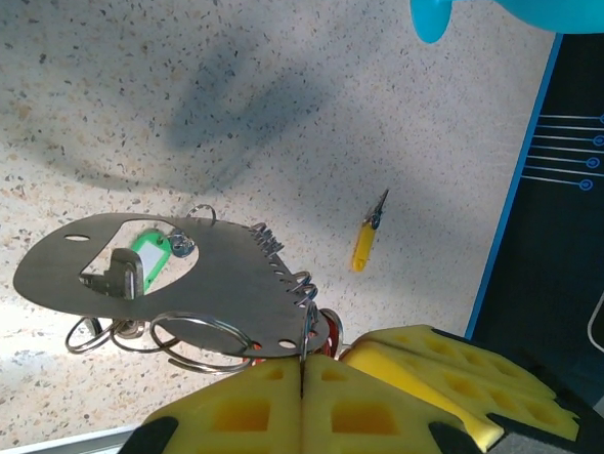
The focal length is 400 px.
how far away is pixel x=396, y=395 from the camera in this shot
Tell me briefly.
Around 71 millimeters.
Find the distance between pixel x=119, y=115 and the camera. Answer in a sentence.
The depth is 198 millimeters.
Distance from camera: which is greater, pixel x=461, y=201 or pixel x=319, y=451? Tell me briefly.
Pixel x=461, y=201, I'd say.
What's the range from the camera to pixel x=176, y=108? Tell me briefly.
About 219 millimeters from the camera.
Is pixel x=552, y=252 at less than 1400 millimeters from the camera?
yep
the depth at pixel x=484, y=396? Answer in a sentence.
It's 107 millimeters away.
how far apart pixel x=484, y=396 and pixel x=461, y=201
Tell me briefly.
approx 451 millimeters
